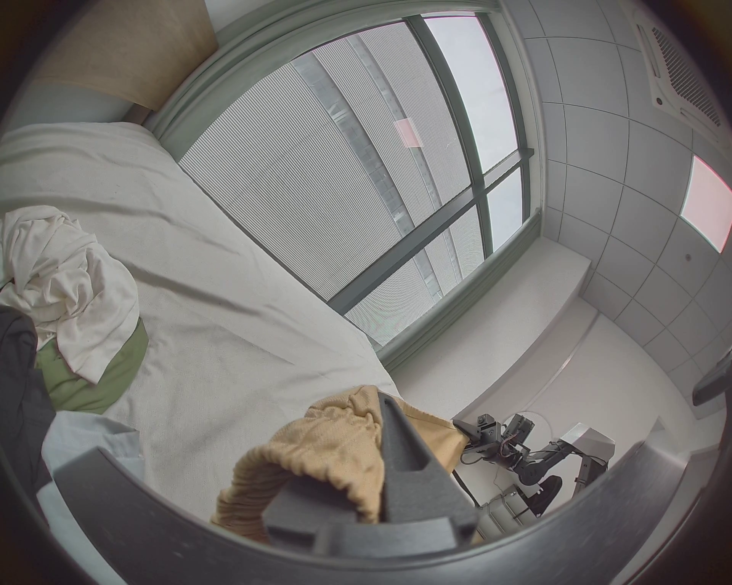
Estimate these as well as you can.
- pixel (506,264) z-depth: 2.00 m
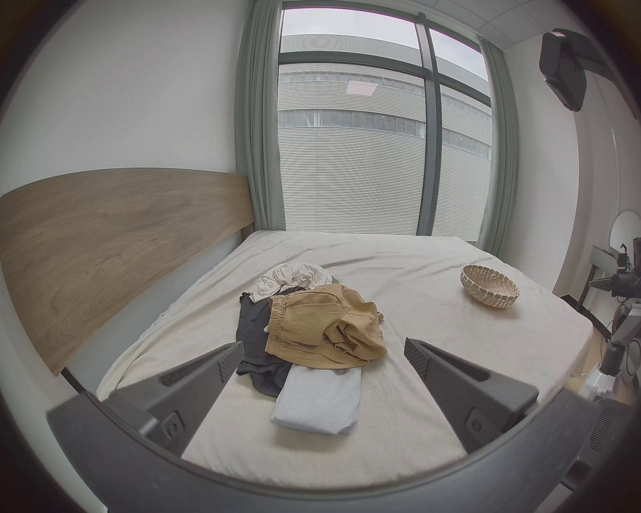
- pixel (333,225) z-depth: 1.57 m
